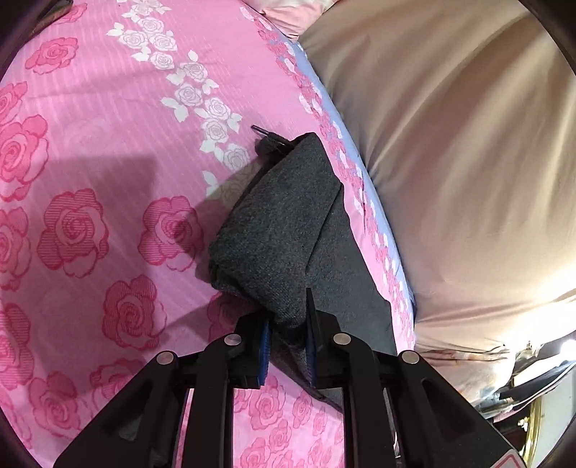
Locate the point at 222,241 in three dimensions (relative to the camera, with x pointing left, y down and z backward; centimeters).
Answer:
(3.3, 0.0, -10.6)

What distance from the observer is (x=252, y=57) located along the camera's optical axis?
192 mm

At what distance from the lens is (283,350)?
14.3 centimetres

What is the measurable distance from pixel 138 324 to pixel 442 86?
1.730ft

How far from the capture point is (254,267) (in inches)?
4.08

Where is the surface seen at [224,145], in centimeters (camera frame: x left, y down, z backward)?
(4.4, -6.5, -13.8)

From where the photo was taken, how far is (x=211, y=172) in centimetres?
12.5

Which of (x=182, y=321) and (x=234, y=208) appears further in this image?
(x=234, y=208)

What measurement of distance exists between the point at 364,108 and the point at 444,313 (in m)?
0.732

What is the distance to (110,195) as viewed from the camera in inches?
2.86

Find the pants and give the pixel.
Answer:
[288,223]

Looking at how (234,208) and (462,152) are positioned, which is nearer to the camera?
(234,208)

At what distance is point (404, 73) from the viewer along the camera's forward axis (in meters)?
0.303

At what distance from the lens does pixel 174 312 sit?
9.0cm

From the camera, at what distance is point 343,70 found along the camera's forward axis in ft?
1.215

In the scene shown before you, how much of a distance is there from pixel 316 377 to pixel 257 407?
0.083 m

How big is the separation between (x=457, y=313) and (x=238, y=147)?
0.869 metres

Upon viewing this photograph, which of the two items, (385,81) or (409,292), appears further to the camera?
(409,292)
